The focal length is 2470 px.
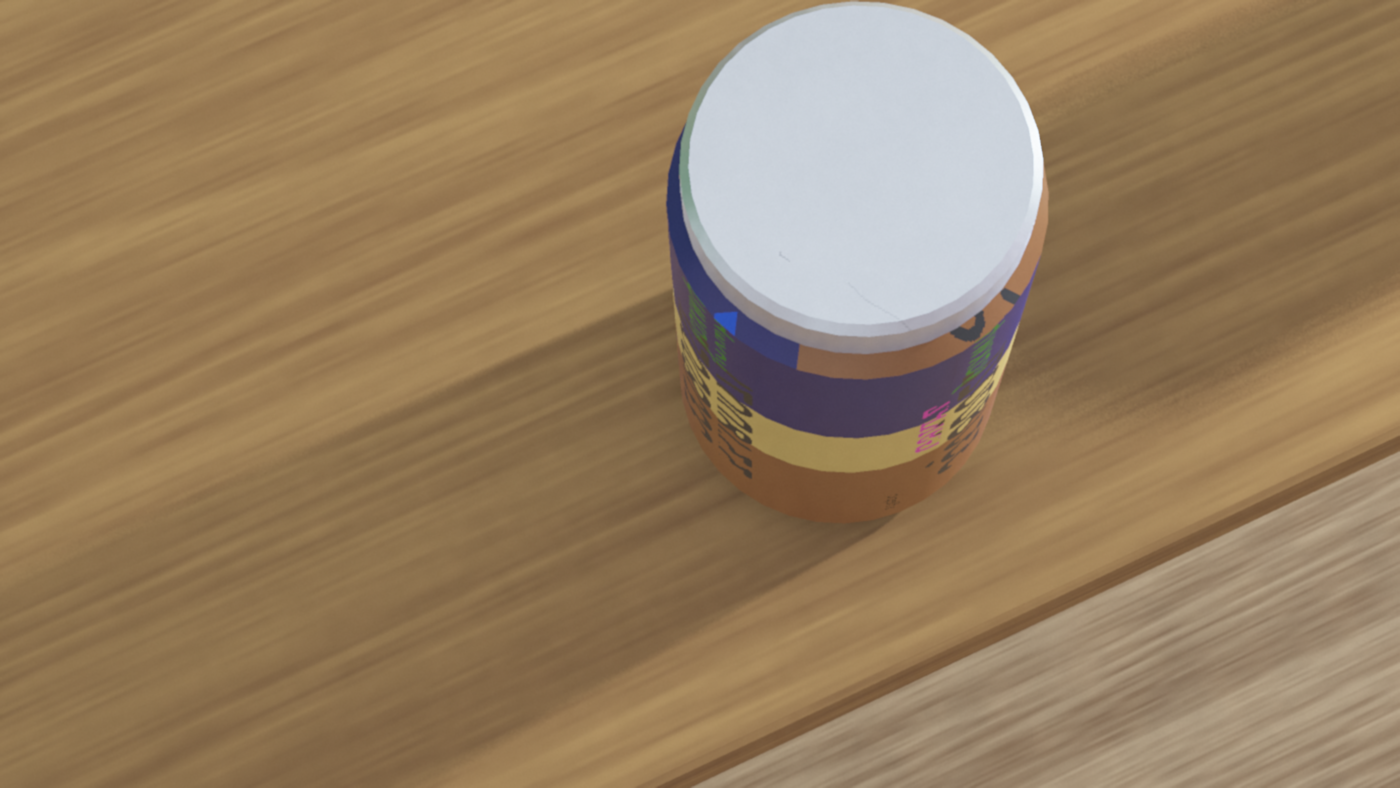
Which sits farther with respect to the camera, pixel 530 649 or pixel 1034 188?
pixel 530 649

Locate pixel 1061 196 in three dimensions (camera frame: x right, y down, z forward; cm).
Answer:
(9.9, -5.4, 67.3)

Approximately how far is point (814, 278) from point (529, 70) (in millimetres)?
201

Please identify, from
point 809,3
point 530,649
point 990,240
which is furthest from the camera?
point 809,3

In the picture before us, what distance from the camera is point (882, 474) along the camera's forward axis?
0.599 meters

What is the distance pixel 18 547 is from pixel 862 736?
3.062 feet

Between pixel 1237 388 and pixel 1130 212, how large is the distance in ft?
0.186

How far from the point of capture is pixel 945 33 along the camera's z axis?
52.8cm

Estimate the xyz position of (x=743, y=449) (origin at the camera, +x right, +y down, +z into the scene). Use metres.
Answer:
(0.011, 0.014, 0.605)

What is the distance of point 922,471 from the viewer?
61.1 centimetres

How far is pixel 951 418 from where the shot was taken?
0.578m

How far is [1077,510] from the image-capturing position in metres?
0.645

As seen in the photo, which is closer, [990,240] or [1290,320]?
[990,240]

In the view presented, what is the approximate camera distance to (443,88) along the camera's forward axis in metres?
0.686

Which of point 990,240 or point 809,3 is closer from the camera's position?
point 990,240

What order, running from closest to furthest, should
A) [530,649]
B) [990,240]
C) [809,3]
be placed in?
[990,240]
[530,649]
[809,3]

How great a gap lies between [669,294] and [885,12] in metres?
0.154

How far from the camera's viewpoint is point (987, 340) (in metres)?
0.534

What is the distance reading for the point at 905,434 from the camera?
22.48 inches

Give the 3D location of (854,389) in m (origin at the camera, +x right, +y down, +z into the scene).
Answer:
(0.033, -0.001, 0.533)

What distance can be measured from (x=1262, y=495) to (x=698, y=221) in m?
0.207

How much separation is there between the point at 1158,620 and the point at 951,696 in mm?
139

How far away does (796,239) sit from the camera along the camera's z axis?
0.514 m
